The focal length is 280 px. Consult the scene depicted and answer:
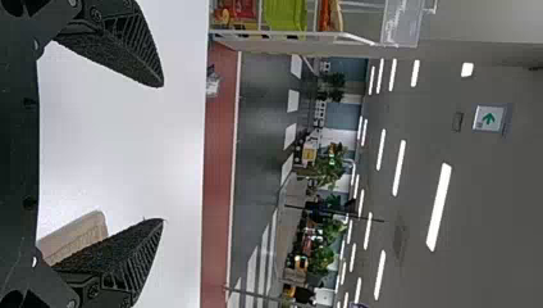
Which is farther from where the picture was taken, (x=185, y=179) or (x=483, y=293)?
(x=483, y=293)

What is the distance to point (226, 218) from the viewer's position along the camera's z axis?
3.361 meters

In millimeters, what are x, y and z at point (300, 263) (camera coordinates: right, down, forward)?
(972, 3766, 9403)

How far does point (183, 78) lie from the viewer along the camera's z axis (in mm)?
465

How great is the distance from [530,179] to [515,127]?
1.711 feet

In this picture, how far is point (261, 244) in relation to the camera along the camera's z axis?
5435 mm

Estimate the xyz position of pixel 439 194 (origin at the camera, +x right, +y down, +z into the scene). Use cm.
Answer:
(239.7, 59.3, 392.4)

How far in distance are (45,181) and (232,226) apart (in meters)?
3.454

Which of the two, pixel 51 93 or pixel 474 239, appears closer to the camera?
pixel 51 93

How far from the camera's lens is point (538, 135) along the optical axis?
224.2cm

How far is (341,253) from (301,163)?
4.479m

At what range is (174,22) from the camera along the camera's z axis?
1.397 feet

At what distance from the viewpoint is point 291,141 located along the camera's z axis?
26.447 ft

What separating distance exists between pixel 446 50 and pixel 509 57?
1.628ft

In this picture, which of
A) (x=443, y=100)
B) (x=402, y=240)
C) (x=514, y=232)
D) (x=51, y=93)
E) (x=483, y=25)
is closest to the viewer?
(x=51, y=93)

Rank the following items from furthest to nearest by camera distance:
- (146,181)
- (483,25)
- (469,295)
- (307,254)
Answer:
(307,254) > (469,295) > (483,25) > (146,181)

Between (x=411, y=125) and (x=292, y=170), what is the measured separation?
157.45 inches

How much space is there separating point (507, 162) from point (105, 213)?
329.0 cm

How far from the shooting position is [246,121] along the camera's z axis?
12.074ft

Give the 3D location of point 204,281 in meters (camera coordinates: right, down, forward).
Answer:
(-0.704, 1.345, 2.882)

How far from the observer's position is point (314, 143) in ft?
30.536

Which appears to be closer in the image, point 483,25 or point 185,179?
point 185,179

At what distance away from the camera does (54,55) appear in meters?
0.255
